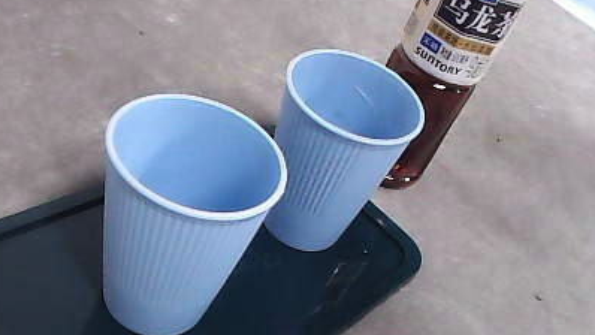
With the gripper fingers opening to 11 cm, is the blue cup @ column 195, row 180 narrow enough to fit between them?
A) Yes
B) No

A)

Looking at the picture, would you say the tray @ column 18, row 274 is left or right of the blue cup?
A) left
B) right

A)

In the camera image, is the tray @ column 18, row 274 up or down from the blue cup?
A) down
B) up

A)

